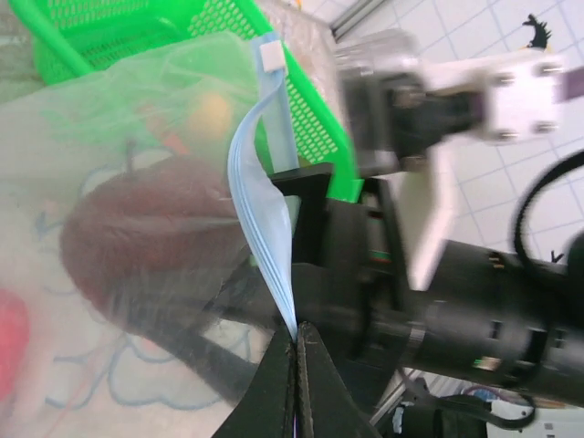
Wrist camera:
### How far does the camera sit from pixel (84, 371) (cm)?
25.7 cm.

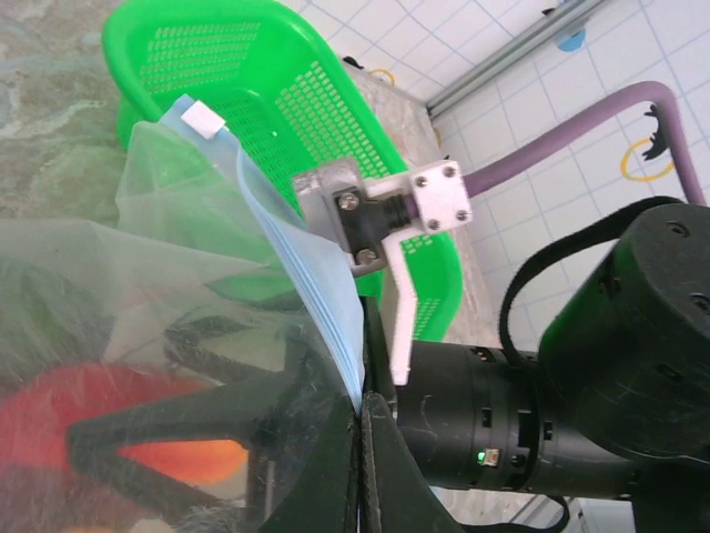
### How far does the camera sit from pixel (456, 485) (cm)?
16.1 cm.

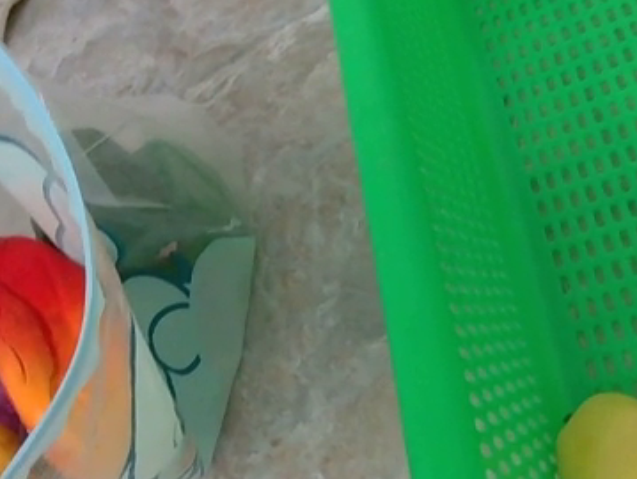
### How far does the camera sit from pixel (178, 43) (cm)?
44.9 cm.

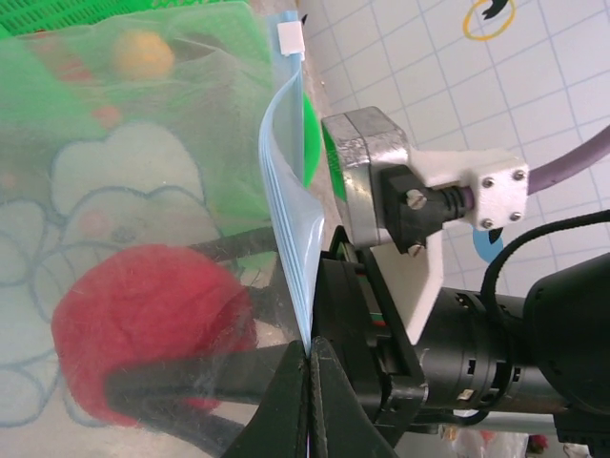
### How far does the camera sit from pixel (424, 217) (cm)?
12.1 cm.

